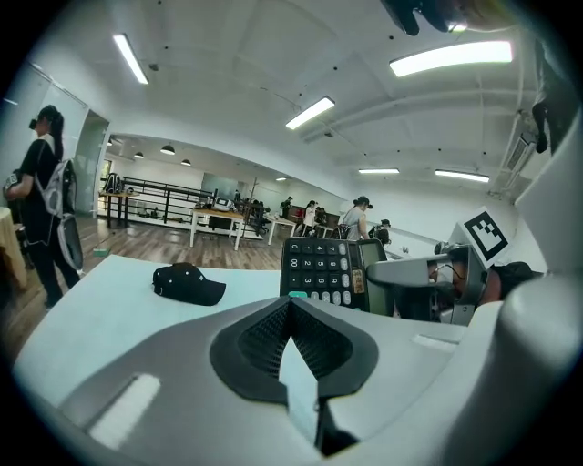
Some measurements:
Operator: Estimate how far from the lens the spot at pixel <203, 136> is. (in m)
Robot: 2.603 metres.
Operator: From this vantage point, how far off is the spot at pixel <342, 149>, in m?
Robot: 3.822 metres.
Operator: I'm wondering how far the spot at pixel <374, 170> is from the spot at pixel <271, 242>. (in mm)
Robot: 3682 millimetres.
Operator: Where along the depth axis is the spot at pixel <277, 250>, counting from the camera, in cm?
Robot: 353.5 centimetres.
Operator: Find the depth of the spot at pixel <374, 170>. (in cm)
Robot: 339.0 centimetres.
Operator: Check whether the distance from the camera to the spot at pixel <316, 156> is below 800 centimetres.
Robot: Yes.
